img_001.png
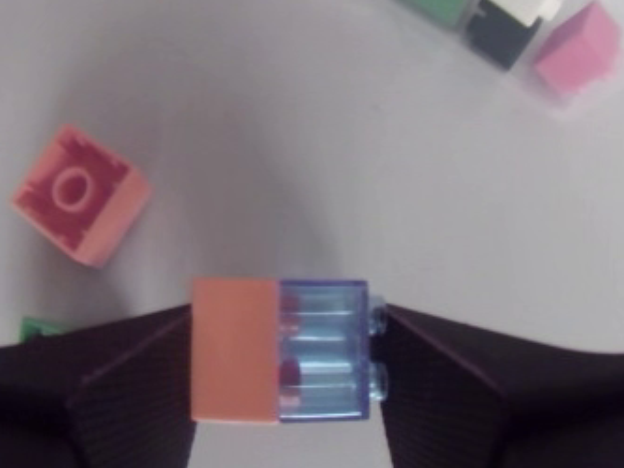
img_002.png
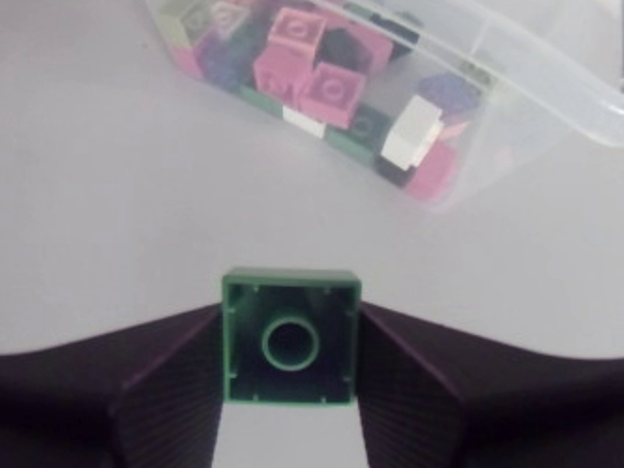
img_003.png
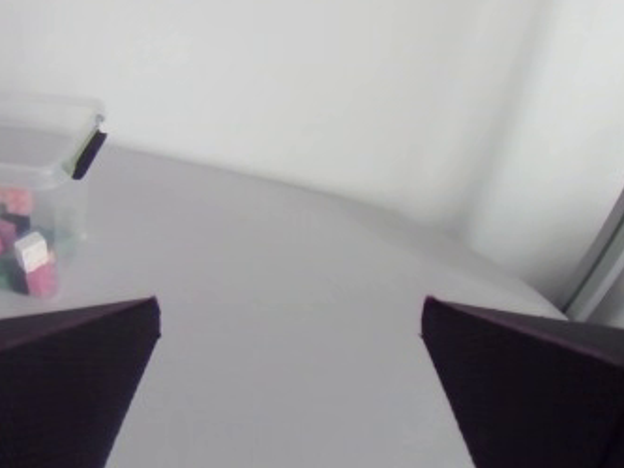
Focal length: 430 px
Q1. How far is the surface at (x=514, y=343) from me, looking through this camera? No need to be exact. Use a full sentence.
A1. From the look of it, the surface at (x=514, y=343) is 67 millimetres from the camera.

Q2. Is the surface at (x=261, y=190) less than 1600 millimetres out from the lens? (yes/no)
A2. Yes.

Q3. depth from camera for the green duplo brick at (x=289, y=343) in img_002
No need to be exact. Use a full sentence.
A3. Along the camera's viewing axis, the green duplo brick at (x=289, y=343) in img_002 is 95 millimetres out.

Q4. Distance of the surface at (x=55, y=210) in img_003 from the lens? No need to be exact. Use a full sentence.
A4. In camera coordinates, the surface at (x=55, y=210) in img_003 has a depth of 337 millimetres.

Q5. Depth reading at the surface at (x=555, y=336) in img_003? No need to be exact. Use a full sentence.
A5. The distance from the camera to the surface at (x=555, y=336) in img_003 is 59 millimetres.

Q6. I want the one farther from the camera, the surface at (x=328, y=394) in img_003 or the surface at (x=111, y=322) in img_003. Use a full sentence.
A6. Seen from the camera, of the surface at (x=328, y=394) in img_003 and the surface at (x=111, y=322) in img_003 the further one is the surface at (x=328, y=394) in img_003.

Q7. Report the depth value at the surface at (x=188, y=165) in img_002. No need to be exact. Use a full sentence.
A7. The camera is separated from the surface at (x=188, y=165) in img_002 by 280 millimetres.

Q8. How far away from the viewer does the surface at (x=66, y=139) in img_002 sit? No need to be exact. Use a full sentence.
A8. The z-distance from the camera to the surface at (x=66, y=139) in img_002 is 279 millimetres.

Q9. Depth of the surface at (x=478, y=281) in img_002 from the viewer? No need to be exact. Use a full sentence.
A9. The surface at (x=478, y=281) in img_002 is at a depth of 271 millimetres.

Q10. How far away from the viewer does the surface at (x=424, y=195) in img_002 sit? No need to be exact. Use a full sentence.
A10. From the lens, the surface at (x=424, y=195) in img_002 is about 274 millimetres away.

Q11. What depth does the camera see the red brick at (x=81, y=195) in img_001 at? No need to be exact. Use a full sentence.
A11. The camera sees the red brick at (x=81, y=195) in img_001 at a depth of 113 millimetres.

